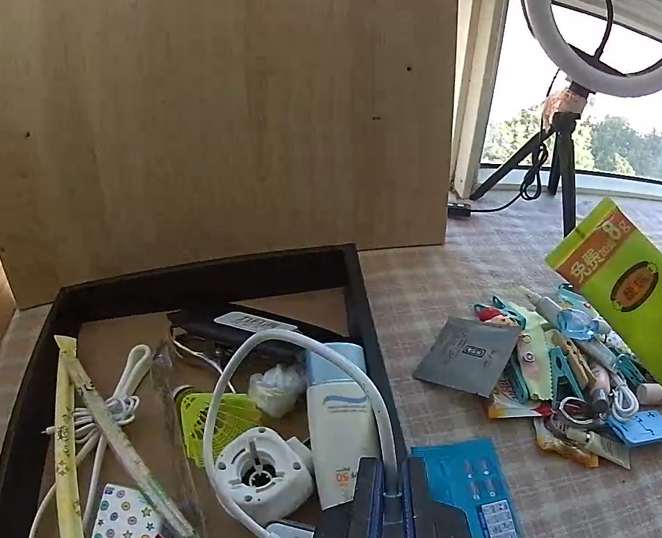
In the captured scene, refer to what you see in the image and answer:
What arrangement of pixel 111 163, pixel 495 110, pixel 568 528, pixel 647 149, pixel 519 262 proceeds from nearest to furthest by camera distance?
1. pixel 568 528
2. pixel 111 163
3. pixel 519 262
4. pixel 495 110
5. pixel 647 149

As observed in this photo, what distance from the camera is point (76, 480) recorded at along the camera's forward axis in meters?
0.248

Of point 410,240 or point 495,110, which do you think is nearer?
point 410,240

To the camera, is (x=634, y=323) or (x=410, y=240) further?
(x=410, y=240)

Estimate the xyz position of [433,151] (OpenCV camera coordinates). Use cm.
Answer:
(10.8, -13.3, 45.0)

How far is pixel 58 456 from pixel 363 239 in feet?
1.239

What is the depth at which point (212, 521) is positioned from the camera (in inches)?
9.94

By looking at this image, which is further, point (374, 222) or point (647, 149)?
point (647, 149)

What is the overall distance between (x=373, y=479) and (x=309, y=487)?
16.9 cm

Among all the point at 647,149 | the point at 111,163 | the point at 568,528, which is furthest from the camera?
the point at 647,149

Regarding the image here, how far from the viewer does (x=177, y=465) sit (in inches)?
11.36

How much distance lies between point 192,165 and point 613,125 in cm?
66.2

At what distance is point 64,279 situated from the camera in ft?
1.478

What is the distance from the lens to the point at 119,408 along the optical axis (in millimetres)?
303

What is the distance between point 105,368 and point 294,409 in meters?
0.202

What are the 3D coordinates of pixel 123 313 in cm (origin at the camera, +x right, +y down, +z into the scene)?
(-22.5, 3.7, 42.3)

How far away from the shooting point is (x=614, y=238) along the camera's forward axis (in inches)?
6.42

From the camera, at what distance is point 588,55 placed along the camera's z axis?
1.279ft

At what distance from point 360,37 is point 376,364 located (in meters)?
0.318

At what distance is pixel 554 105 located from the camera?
43.6 centimetres

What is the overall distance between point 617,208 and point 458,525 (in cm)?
16.0

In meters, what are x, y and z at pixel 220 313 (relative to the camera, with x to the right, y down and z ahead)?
(-0.102, 0.038, 0.384)

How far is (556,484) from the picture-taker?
0.852ft
